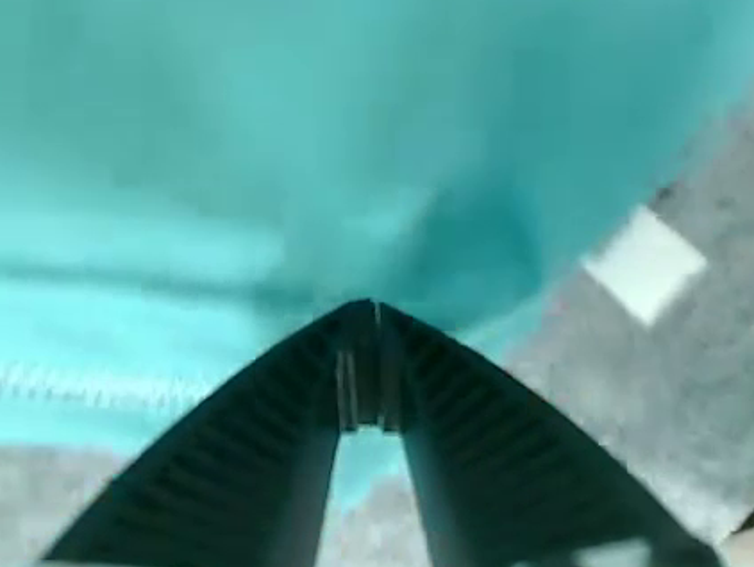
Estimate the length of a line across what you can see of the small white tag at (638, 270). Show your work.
True span ≈ 1.8 cm
Opposite edges: (614, 296), (677, 230)
Span in pixels = √((677 - 614)² + (296 - 230)²) = 91 px
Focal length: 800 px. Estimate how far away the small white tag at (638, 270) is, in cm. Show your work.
Depth = focal length · true span / span in pixels = 800 · 1.8 / 91 = 15.8 cm
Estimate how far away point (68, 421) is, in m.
0.134
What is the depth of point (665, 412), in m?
0.187
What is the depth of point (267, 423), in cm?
10.3
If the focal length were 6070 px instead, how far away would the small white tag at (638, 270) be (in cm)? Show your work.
Depth = focal length · true span / span in pixels = 6070 · 1.8 / 91 = 120.1 cm
